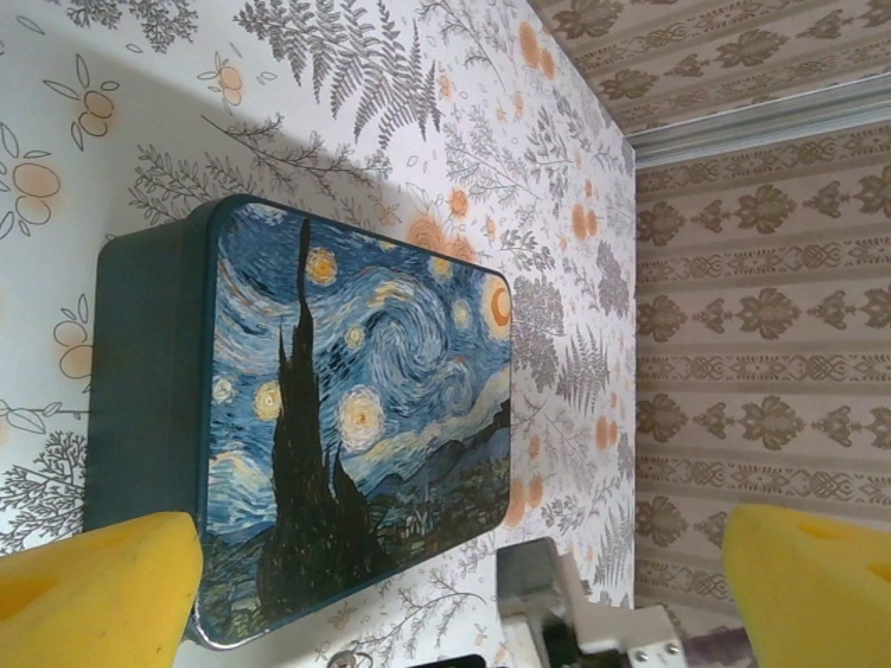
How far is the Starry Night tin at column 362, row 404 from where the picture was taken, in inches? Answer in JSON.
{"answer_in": 7.6}
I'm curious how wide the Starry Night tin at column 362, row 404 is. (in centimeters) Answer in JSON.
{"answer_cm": 12.6}
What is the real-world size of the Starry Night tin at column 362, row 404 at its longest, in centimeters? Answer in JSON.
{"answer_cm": 18.0}
